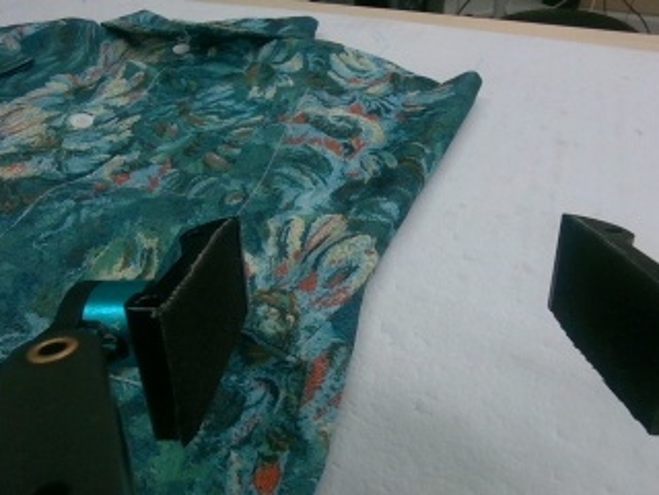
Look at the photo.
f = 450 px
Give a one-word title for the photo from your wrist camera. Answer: Shirt
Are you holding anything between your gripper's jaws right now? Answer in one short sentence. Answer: No, the jaws are open and nothing is held between them.
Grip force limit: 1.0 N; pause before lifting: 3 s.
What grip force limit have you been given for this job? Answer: 1.0 N
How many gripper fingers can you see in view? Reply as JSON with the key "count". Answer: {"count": 2}
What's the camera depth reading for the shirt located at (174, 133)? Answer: 27.2 cm
